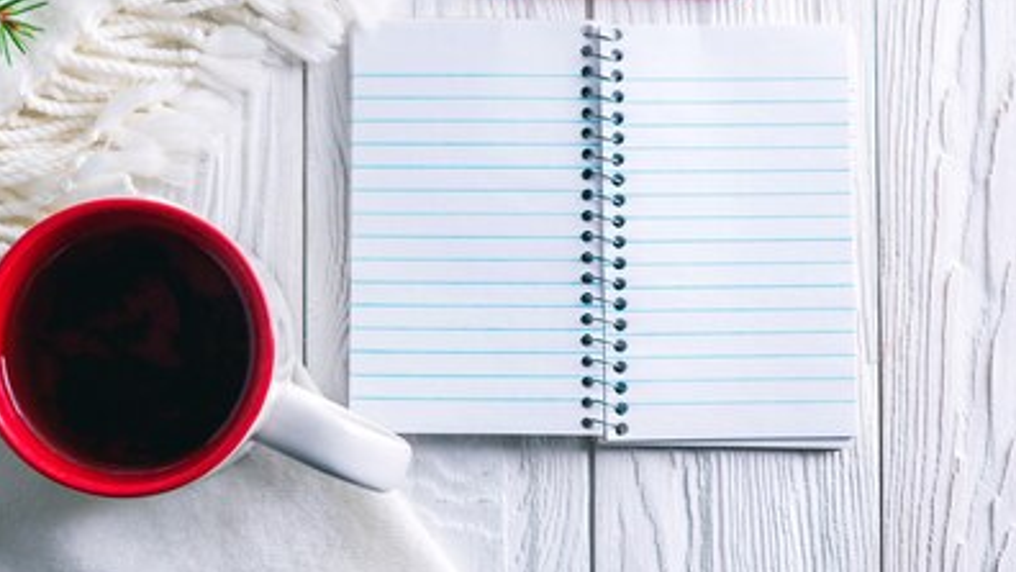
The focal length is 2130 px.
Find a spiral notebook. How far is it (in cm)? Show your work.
Position in the image: (606, 232)
Edges: (355, 206), (853, 257)
Span in the image = √((853 - 355)² + (257 - 206)²) = 501 px
Physical span ≈ 15.9 cm
Distance = focal length · physical span / span in the image = 2130 · 15.9 / 501 = 67.6 cm
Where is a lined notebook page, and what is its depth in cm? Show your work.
Position in the image: (740, 234)
Edges: (735, 29), (745, 439)
Span in the image = √((745 - 735)² + (439 - 29)²) = 410 px
Physical span ≈ 13.1 cm
Distance = focal length · physical span / span in the image = 2130 · 13.1 / 410 = 68.1 cm
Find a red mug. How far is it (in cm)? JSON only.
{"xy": [247, 414], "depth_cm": 59.6}
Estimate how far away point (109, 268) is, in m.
0.610
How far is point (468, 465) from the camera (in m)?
0.676
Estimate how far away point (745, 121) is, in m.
0.678
